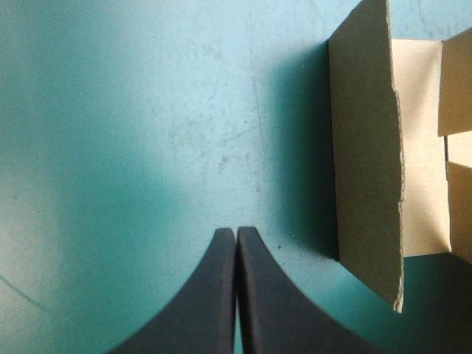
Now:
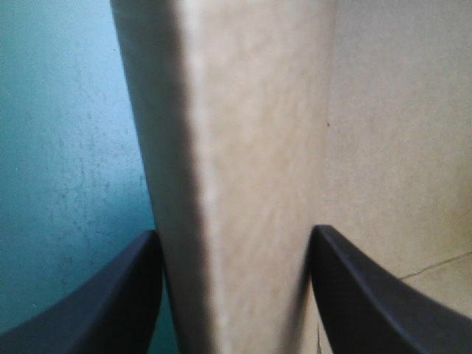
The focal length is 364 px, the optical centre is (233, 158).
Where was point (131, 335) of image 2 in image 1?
on the gripper
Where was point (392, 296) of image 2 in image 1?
on the gripper
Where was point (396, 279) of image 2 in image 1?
on the gripper
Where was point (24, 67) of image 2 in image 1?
out of view
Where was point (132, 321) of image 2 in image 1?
on the gripper
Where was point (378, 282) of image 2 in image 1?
on the gripper
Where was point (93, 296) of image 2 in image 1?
on the gripper
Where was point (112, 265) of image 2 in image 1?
on the gripper
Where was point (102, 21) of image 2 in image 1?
out of view
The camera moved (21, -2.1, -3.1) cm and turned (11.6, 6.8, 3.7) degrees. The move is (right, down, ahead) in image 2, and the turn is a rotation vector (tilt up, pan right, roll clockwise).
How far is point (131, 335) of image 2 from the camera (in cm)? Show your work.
Match in image 1: it moves with the camera, so can't triangulate
Estimated depth ≈ 8.9 cm
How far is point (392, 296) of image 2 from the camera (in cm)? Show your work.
Match in image 1: it moves with the camera, so can't triangulate
Estimated depth ≈ 7.7 cm
